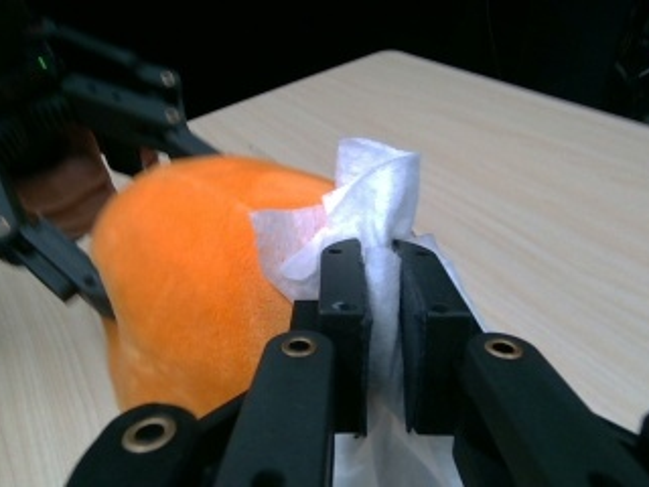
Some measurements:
The distance from the camera to pixel (84, 74) is 7.3 inches.
The distance from the camera to pixel (331, 102) is 22.0 inches.
In this image, the depth of pixel (31, 262) is roughly 5.5 inches.
Of pixel (607, 47) and pixel (238, 283), the more remote from the camera is pixel (607, 47).
Relative to the camera, pixel (218, 380) sits at a depth of 4.1 inches.
